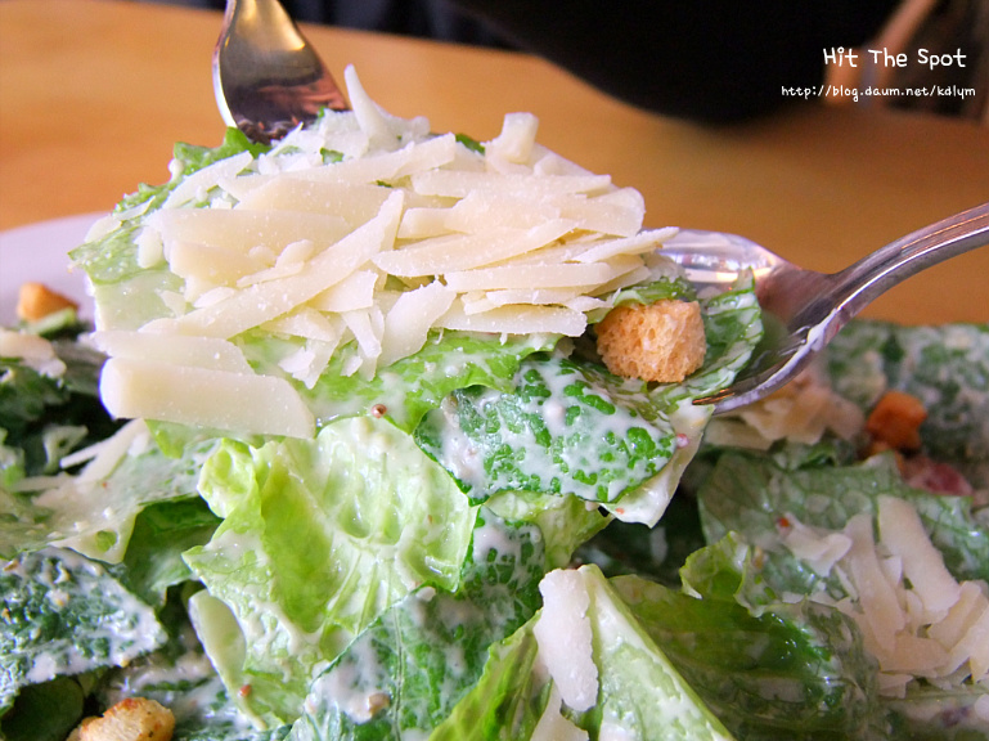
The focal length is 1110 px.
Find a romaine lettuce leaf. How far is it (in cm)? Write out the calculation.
Location: (590, 422)
Endpoints: (444, 466), (760, 335)
Size in the image = sqrt((760 - 444)^2 + (466 - 335)^2) = 342 px
Real size: about 5.4 cm
Distance from the camera = focal length * real size / size in the image = 1110 * 5.4 / 342 = 17.5 cm
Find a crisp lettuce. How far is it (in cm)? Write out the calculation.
Location: (322, 546)
Endpoints: (229, 690), (414, 445)
Size in the image = sqrt((414 - 229)^2 + (690 - 445)^2) = 307 px
Real size: about 5.4 cm
Distance from the camera = focal length * real size / size in the image = 1110 * 5.4 / 307 = 19.5 cm
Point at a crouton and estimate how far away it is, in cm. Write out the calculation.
Location: (653, 340)
Endpoints: (598, 344), (704, 338)
Size in the image = sqrt((704 - 598)^2 + (344 - 338)^2) = 106 px
Real size: about 1.7 cm
Distance from the camera = focal length * real size / size in the image = 1110 * 1.7 / 106 = 17.8 cm
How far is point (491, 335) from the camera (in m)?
0.178
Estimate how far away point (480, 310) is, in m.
0.173
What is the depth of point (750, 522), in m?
0.231
